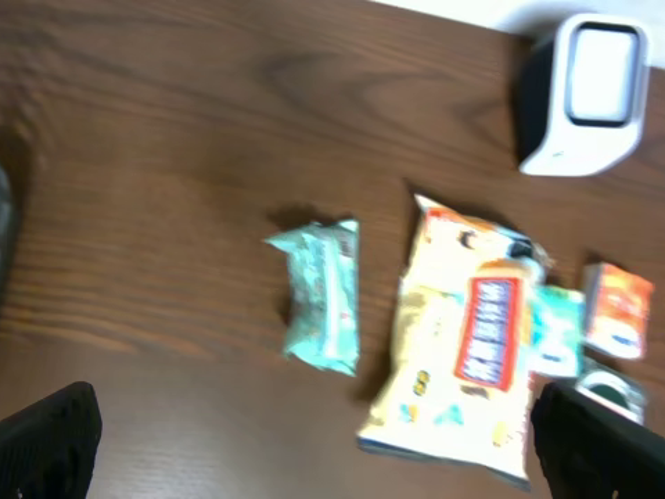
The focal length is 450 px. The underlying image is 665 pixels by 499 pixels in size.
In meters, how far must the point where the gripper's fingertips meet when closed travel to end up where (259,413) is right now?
0.277

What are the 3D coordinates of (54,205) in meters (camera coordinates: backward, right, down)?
(-0.342, -0.219, -0.034)

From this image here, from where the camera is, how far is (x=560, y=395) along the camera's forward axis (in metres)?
0.086

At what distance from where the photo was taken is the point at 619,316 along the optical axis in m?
0.406

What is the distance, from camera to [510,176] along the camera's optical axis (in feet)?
1.452

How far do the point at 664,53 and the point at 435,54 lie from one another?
0.247 m

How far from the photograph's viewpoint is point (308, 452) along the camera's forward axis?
0.353 metres

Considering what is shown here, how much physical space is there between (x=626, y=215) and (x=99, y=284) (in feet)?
1.637

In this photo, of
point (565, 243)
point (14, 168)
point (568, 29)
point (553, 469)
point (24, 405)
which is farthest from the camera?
point (565, 243)

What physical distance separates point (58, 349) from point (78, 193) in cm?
12.2

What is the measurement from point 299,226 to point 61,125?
0.211 m

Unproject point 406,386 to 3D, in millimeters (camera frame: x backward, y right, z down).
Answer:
(-336, 55, 101)

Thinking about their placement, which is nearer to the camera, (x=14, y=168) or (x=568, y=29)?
(x=14, y=168)

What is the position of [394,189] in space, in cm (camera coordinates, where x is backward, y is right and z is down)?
(-41.2, 5.5, -5.5)

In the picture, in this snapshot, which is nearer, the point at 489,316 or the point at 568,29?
the point at 489,316

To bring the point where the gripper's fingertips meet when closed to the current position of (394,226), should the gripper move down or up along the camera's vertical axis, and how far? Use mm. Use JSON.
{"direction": "up", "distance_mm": 54}

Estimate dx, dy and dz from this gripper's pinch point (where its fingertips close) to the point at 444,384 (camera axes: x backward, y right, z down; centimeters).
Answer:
(-24.2, 8.8, 6.6)

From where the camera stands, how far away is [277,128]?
397mm

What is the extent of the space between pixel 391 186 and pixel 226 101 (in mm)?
164

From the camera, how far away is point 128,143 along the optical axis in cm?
36.5

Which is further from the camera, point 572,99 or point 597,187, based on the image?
point 597,187

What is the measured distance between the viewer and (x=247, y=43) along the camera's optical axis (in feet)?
1.329

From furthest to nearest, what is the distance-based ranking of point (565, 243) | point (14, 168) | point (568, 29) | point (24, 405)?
point (565, 243) > point (568, 29) > point (14, 168) > point (24, 405)

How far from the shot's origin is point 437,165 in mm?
426

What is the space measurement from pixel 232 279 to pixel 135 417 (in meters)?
0.126

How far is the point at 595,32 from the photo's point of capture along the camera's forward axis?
0.384 meters

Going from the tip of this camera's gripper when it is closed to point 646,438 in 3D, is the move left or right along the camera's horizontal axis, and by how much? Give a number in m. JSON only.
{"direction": "right", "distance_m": 0.053}
